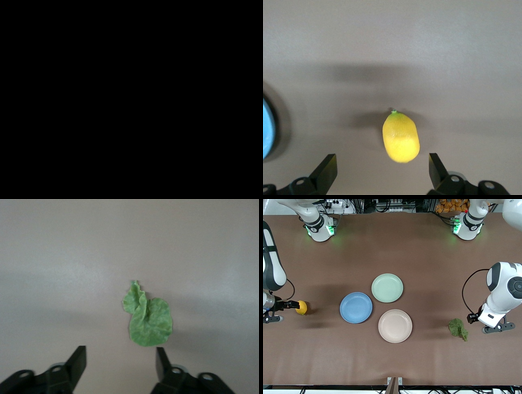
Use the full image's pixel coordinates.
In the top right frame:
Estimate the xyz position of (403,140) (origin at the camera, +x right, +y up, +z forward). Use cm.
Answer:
(1.6, -6.5, 24.2)

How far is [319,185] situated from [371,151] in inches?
8.33

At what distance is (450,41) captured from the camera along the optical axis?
26.0cm

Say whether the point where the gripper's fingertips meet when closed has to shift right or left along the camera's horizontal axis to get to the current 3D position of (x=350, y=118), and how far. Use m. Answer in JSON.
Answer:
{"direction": "left", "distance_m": 0.072}

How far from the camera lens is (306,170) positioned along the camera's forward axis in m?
0.34

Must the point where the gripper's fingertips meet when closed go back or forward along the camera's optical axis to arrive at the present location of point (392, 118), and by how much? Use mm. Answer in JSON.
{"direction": "forward", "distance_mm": 96}

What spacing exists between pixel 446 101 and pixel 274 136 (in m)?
0.35

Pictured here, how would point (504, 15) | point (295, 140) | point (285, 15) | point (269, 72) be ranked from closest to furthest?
point (504, 15) → point (285, 15) → point (269, 72) → point (295, 140)

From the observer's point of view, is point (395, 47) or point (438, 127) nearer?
point (395, 47)

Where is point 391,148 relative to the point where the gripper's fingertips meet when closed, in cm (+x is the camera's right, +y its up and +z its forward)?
(0.7, -2.0, 8.4)

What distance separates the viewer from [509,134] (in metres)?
0.29

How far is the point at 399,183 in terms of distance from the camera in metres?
0.33

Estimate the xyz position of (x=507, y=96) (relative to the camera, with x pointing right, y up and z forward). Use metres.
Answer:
(0.202, 0.003, 0.274)

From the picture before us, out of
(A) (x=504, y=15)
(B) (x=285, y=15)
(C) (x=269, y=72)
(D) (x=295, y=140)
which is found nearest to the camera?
(A) (x=504, y=15)

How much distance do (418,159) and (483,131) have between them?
0.14m

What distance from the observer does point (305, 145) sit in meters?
0.33

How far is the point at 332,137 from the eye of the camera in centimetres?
31.9

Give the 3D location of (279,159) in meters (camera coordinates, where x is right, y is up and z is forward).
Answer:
(-0.249, -0.135, 0.341)

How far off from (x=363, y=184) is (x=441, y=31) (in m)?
0.34

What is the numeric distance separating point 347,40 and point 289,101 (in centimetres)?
16.7

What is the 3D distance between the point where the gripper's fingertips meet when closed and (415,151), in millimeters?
100

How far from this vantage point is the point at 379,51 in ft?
0.89

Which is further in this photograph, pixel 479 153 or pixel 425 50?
pixel 479 153

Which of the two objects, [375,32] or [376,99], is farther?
[376,99]

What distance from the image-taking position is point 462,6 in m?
0.25

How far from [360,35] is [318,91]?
5.19 inches

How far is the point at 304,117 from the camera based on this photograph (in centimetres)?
31.3
